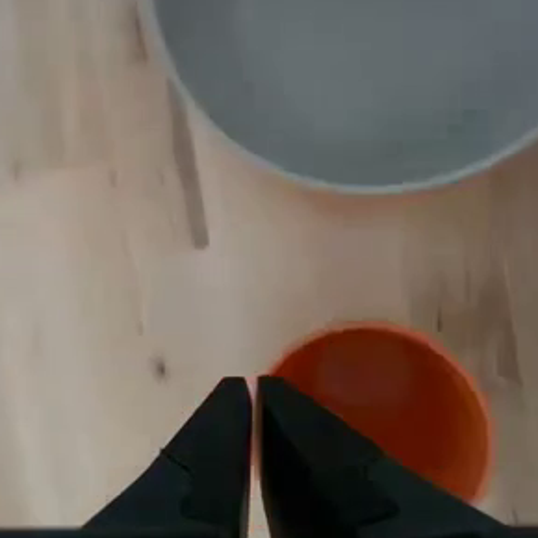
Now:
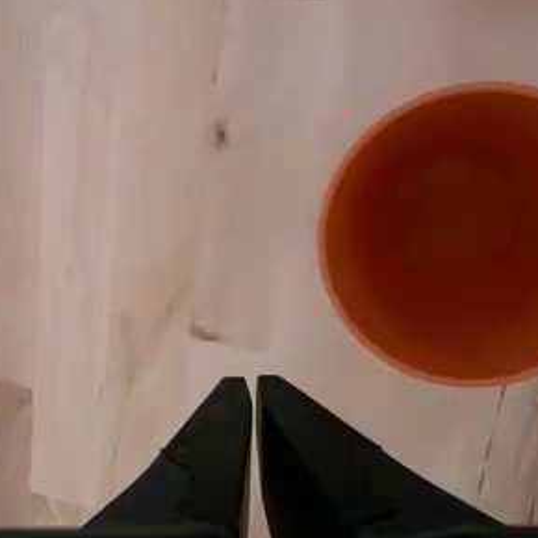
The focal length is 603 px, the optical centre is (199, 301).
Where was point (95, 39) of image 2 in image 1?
[38, 321]
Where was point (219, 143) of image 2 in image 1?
[161, 376]
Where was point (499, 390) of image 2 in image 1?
hidden
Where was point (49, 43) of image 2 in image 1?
[0, 332]
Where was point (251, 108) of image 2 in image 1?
[178, 344]
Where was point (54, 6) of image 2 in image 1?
out of view
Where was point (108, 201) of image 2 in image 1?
[81, 448]
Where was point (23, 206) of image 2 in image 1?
[8, 472]
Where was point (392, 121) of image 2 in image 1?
[275, 372]
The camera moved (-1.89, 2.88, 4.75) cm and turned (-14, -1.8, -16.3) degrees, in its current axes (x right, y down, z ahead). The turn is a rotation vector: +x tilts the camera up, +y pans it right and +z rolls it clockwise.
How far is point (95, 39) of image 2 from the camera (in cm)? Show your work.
In image 1: (38, 321)
Lens distortion: small
Without the rotation = (38, 321) rotated by (14, 1.8, 16.3) degrees = (75, 129)
Parallax in y = 129 − 39 = 90 px
Pixels from centre = 129 − 301 = -172 px
Depth = (focal length × move down − pixels from centre × move ahead) ÷ parallax = (603 × 2.88 − (-172) × 4.75) ÷ 90 = (1736.64 − (-817)) ÷ 90 = 2553.64 ÷ 90 = 28.4 cm
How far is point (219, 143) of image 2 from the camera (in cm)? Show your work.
In image 1: (161, 376)
Lens distortion: small
Without the rotation = (161, 376) rotated by (14, 1.8, 16.3) degrees = (181, 219)
Parallax in y = 219 − 143 = 76 px
Pixels from centre = 219 − 301 = -82 px
Depth = (focal length × move down − pixels from centre × move ahead) ÷ parallax = (603 × 2.88 − (-82) × 4.75) ÷ 76 = (1736.64 − (-389.5)) ÷ 76 = 2126.14 ÷ 76 = 28.0 cm
